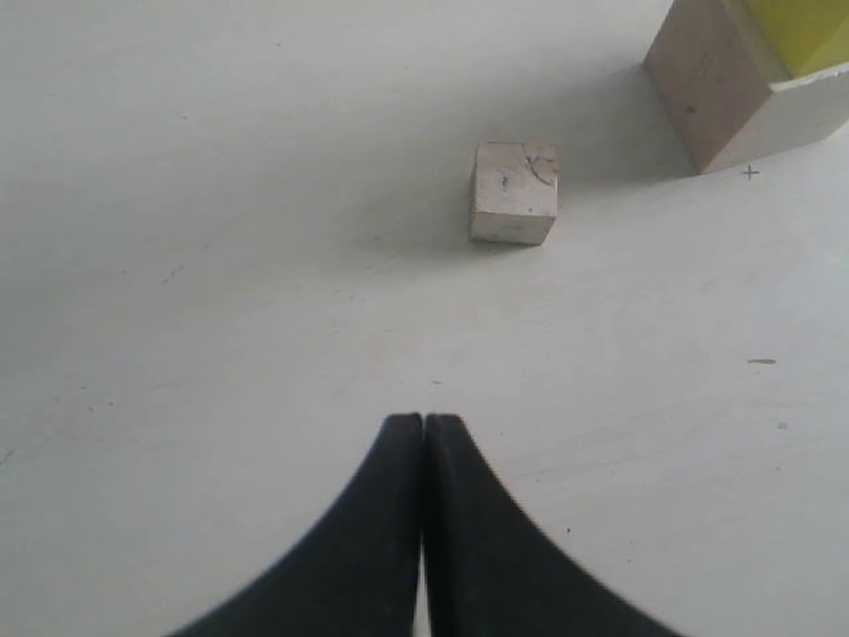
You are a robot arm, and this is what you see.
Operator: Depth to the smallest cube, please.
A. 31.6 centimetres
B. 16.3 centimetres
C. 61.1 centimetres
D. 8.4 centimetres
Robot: A
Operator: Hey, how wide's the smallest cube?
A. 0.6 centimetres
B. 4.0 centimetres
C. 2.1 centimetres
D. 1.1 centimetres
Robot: B
